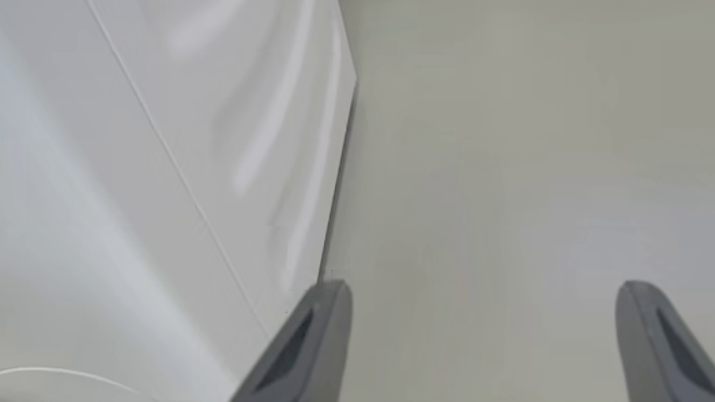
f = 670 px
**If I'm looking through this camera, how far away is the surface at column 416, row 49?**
About 71.0 centimeters

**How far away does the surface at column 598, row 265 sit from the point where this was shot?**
About 47.3 centimeters

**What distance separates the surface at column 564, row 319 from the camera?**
About 45.2 centimeters

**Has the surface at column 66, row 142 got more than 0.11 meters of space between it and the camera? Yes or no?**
Yes

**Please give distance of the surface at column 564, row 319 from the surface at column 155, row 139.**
About 29.4 centimeters

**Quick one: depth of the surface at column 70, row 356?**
About 35.9 centimeters

